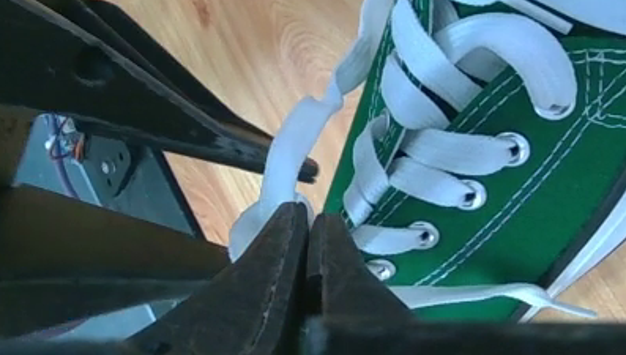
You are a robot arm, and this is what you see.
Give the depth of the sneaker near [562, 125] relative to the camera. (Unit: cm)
16.0 cm
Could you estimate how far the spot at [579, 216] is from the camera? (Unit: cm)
17.6 cm
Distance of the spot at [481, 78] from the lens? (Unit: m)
0.168 m
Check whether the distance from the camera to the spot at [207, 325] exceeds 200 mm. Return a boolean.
false
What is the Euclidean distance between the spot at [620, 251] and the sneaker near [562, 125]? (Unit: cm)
6.2 cm
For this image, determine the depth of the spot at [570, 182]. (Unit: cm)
16.9 cm
